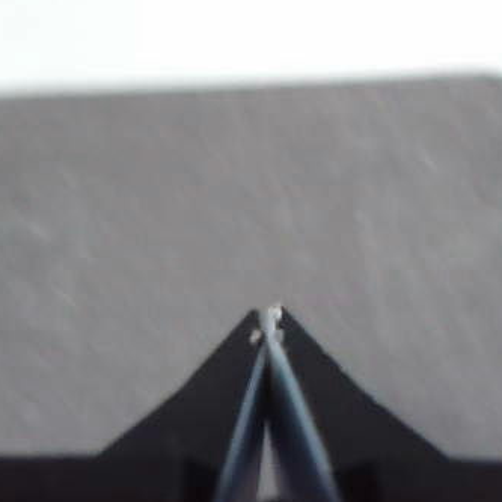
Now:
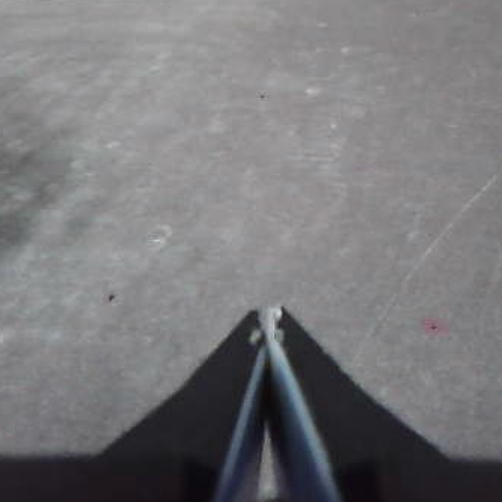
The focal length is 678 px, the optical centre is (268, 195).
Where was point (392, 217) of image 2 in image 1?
[126, 366]
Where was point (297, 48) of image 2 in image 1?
[26, 171]
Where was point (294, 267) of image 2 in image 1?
[43, 436]
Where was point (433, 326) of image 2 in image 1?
hidden
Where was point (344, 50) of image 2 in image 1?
[72, 171]
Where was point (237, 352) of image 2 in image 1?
on the gripper
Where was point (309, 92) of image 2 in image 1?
[42, 226]
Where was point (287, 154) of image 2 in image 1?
[26, 304]
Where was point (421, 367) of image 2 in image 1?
out of view
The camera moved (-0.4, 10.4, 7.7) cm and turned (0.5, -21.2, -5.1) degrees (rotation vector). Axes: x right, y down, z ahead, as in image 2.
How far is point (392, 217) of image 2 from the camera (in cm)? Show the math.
Same point in image 1: (126, 366)
Lens distortion: small
With the camera's turn undone = (126, 366) rotated by (-0.5, 21.2, 5.1) degrees = (365, 368)
Parallax in y = 368 − 217 = 151 px
Pixels from centre = 368 − 195 = 173 px
Depth = (focal length × move down − pixels from centre × move ahead) / parallax = (678 × 10.4 − 173 × 7.7) / 151 = (7051.2 − 1332.1) / 151 = 5719.1 / 151 = 37.9 cm
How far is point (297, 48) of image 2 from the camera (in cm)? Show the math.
Same point in image 1: (26, 171)
Lens distortion: small
With the camera's turn undone = (26, 171) rotated by (-0.5, 21.2, 5.1) degrees = (289, 169)
Parallax in y = 169 − 48 = 121 px
Pixels from centre = 169 − 195 = -26 px
Depth = (focal length × move down − pixels from centre × move ahead) / parallax = (678 × 10.4 − (-26) × 7.7) / 121 = (7051.2 − (-200.2)) / 121 = 7251.4 / 121 = 59.9 cm
